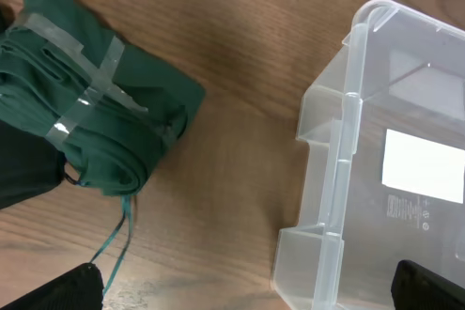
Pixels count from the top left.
Q1. Which way must you shift to be aligned with the green garment at pixel (x=18, y=75): left or right?
A1. Left!

Q2. Does the black garment at pixel (x=1, y=163) appear on the left or right relative to the tool tip?
A2. Left.

Q3. How far does the hand have to reach forward to get level with the green garment at pixel (x=18, y=75)?
A3. About 15.3 cm, forward only.

Q4. Would the hand remain short of the black garment at pixel (x=1, y=163) following a 10 cm forward move along its axis?
A4. Yep

Q5. How much up or down, in gripper terms, separates the jaws' aim from the green garment at pixel (x=18, y=75)?
A5. 3.8 cm up in the wrist view.

